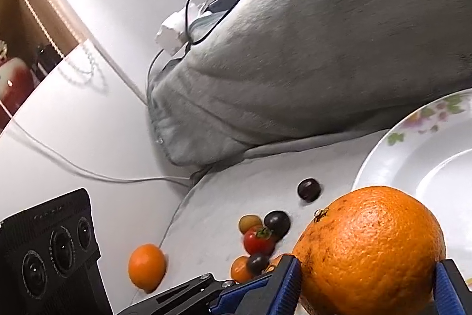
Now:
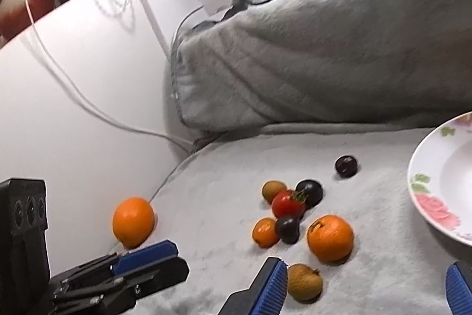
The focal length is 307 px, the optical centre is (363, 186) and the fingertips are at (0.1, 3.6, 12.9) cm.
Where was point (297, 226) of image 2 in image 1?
[267, 261]
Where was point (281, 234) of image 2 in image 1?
[253, 272]
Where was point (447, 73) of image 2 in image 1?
[388, 70]
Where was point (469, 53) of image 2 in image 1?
[405, 43]
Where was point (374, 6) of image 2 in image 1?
[291, 21]
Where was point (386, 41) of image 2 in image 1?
[314, 53]
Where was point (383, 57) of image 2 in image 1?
[319, 70]
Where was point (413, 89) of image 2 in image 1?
[359, 95]
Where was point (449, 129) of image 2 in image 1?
[397, 135]
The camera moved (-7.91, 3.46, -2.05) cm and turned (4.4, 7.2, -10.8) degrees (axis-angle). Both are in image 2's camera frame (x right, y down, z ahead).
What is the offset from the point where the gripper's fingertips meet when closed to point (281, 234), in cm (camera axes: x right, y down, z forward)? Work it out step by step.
Match in image 1: (253, 272)
Lens distortion: too large to triangulate
Depth by eye ≈ 26.9 cm
Right of the camera ≈ -7.4 cm
Down from the camera ≈ 4.3 cm
From the fingertips = (right, down, depth) − fingertips = (-7.4, 4.3, 26.9) − (0.1, 3.6, 12.9) = (-7.5, 0.7, 14.0) cm
Between the fingers? no
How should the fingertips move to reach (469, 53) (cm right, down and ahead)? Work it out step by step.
Match in image 1: (405, 43)
Lens distortion: too large to triangulate
Depth by eye ≈ 26.8 cm
Right of the camera ≈ 10.4 cm
Down from the camera ≈ -13.0 cm
From the fingertips = (right, down, depth) − fingertips = (10.4, -13.0, 26.8) − (0.1, 3.6, 12.9) = (10.3, -16.6, 13.9) cm
Between the fingers? no
